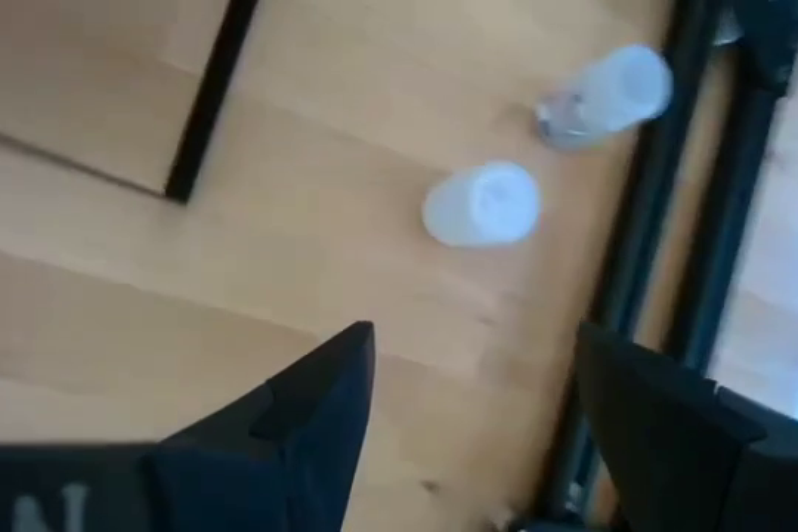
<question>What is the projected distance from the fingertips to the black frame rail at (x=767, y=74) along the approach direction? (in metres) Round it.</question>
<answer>Around 0.21 m</answer>
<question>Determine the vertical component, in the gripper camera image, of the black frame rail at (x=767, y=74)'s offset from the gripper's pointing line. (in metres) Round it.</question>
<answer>0.06 m up</answer>
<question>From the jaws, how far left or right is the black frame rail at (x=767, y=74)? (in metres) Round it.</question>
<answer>0.19 m to the right</answer>
